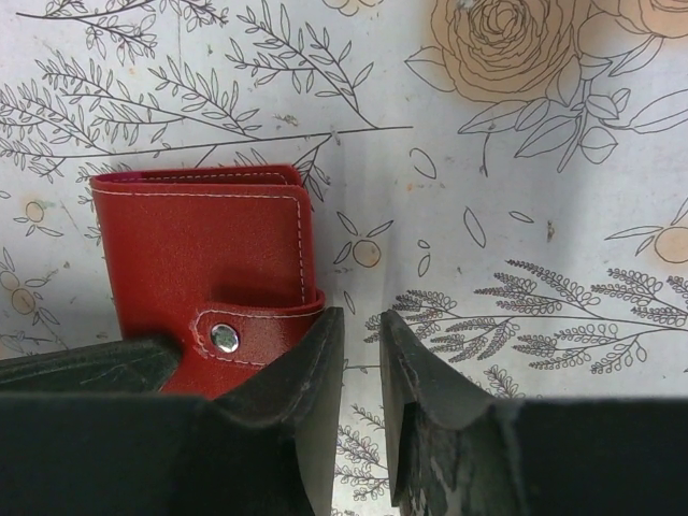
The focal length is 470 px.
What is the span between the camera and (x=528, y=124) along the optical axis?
0.416 feet

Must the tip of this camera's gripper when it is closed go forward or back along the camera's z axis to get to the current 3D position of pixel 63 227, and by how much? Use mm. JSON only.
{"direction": "forward", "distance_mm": 33}

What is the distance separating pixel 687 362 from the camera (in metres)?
0.132

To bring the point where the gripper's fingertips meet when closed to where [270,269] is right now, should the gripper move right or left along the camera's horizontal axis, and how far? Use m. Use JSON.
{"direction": "left", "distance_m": 0.028}

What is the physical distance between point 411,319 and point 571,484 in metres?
0.124

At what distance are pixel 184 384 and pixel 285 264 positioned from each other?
6.2 cm

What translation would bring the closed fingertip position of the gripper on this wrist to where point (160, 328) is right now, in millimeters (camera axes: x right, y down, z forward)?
(-68, 4, 13)

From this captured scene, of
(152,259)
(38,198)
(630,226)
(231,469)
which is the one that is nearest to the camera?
(231,469)

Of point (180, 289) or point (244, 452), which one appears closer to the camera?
point (244, 452)

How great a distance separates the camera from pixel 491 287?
5.61 inches

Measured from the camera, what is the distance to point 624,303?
0.133m

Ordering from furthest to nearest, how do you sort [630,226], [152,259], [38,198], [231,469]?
1. [38,198]
2. [152,259]
3. [630,226]
4. [231,469]

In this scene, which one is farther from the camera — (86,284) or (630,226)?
(86,284)

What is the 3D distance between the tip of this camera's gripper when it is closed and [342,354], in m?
0.013

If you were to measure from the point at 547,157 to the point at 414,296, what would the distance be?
0.189 feet

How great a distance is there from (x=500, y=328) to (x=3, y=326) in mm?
207

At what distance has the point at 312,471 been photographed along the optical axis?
7.9 centimetres

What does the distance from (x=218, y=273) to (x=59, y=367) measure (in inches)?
2.33

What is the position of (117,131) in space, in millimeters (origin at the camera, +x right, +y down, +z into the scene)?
(-78, -44, 164)

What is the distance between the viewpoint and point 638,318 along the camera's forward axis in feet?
0.436

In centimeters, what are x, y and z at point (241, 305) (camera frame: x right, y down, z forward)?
(-3.2, 1.5, 14.9)

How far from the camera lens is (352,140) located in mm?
142

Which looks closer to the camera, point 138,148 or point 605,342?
point 605,342

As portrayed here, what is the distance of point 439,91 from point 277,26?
0.170 feet

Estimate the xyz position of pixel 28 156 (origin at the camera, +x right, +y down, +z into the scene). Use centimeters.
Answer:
(-11.7, -3.8, 17.7)

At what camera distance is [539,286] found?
138mm

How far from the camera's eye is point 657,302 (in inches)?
5.12
